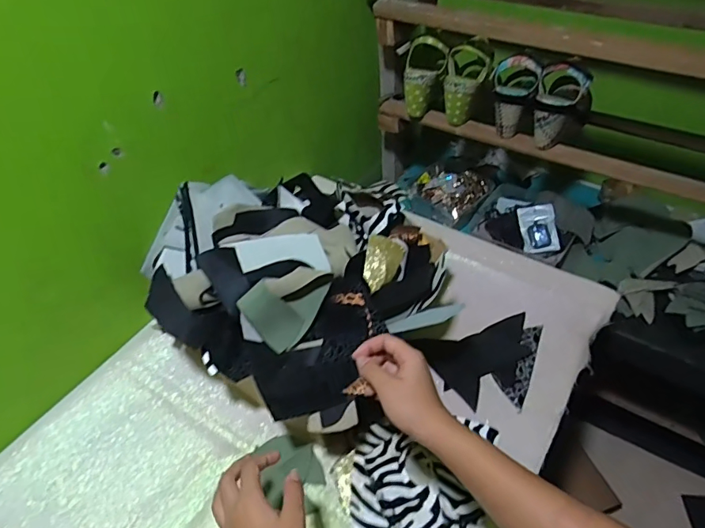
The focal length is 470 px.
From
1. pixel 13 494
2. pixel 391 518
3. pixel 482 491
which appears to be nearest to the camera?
pixel 482 491

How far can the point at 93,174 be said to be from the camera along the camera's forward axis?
599mm

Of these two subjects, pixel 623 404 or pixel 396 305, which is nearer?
pixel 396 305

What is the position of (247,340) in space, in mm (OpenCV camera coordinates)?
(-128, 93, 579)

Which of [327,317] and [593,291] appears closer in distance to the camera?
[327,317]

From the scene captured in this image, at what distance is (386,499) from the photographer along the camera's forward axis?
1.811 feet

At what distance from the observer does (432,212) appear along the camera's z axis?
102.6cm

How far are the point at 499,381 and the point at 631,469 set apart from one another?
87.2 centimetres

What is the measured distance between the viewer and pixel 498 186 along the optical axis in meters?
1.051

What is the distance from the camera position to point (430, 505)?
1.805 feet

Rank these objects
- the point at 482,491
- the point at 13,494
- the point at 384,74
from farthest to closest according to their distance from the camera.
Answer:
the point at 384,74
the point at 13,494
the point at 482,491

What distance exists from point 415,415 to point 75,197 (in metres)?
0.490

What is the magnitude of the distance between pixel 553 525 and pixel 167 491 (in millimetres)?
458

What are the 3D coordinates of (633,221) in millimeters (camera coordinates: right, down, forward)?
(580, -88, 945)

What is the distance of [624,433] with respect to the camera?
50.63 inches

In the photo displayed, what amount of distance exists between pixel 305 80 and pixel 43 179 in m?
0.454

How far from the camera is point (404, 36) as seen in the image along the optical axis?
2.776 feet

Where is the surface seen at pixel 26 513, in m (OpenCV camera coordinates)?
(-0.392, 0.300, 0.581)

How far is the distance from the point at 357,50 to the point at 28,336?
0.736 m

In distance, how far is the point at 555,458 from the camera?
1.245 metres

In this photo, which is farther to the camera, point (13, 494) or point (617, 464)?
point (617, 464)

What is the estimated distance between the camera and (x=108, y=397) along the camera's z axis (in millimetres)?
674

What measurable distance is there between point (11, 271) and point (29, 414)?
0.680 ft
